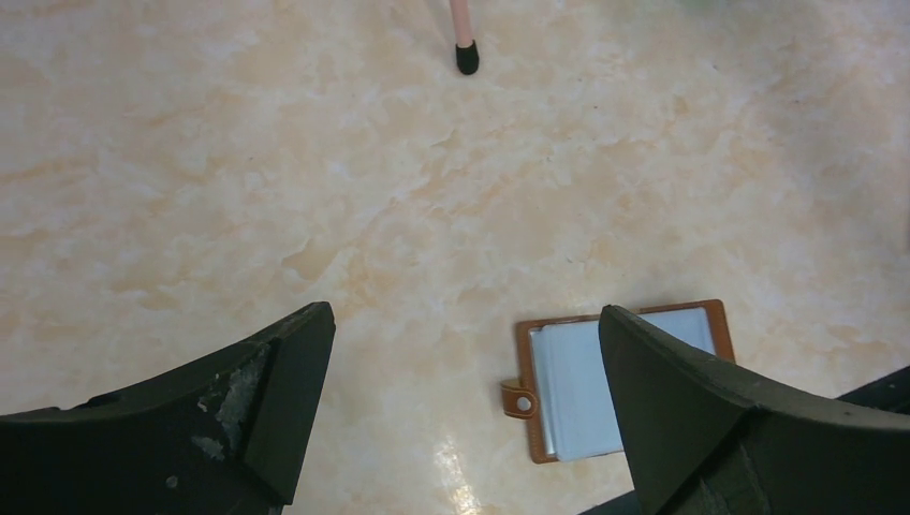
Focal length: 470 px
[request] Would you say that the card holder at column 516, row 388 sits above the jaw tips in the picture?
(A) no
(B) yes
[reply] (A)
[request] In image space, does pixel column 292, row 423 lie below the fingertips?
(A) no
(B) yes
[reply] (B)
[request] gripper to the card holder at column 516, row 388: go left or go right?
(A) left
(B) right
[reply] (B)
